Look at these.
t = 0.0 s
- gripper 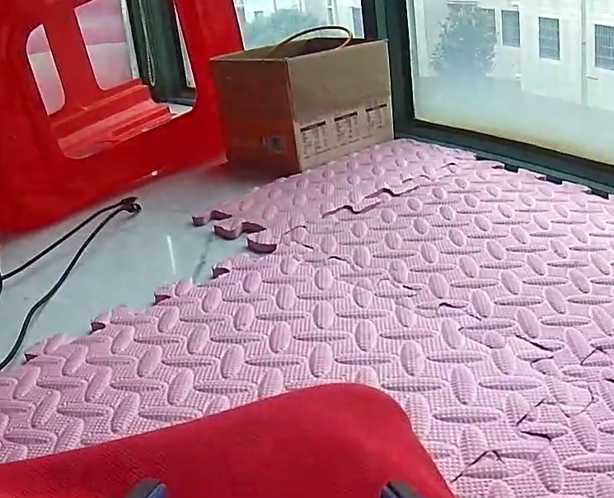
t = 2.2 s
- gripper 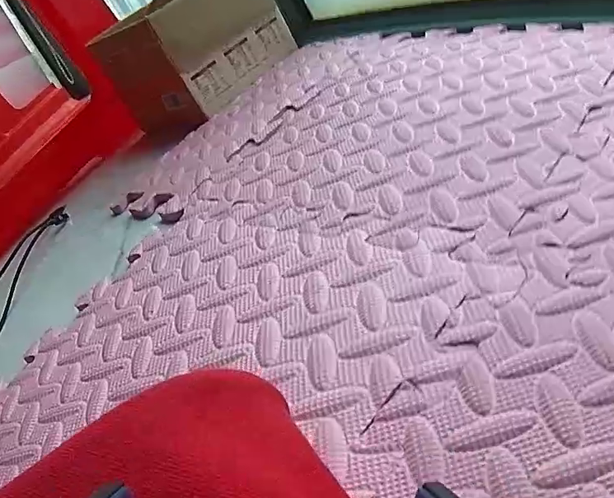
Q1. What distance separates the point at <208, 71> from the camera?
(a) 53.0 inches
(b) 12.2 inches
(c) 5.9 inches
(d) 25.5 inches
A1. (d)

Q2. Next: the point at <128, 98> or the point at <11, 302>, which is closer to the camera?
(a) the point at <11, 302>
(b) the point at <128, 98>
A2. (a)

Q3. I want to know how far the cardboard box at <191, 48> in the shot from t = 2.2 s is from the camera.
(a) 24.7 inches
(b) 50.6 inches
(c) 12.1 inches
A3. (a)

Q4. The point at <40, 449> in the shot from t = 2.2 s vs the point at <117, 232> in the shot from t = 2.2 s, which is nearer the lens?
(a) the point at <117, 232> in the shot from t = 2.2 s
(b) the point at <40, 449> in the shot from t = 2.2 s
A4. (b)

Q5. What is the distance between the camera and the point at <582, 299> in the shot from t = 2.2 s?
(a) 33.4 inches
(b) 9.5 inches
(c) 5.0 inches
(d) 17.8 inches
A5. (b)

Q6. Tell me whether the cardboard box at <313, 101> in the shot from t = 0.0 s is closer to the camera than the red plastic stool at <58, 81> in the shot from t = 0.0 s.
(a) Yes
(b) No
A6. (a)

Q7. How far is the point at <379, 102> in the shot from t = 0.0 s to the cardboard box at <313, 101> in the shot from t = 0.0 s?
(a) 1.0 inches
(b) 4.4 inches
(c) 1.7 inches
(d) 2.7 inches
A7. (b)

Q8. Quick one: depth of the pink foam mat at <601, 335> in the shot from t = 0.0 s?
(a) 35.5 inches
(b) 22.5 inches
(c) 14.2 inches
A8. (c)

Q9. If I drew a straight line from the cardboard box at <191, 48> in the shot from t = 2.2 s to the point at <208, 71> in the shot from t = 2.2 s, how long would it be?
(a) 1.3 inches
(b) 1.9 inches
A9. (a)

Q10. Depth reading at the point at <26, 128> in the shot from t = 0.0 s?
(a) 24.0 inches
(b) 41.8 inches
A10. (a)

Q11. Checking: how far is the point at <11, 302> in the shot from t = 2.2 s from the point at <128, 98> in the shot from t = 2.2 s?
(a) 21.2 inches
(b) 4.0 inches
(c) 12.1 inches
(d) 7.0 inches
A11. (c)

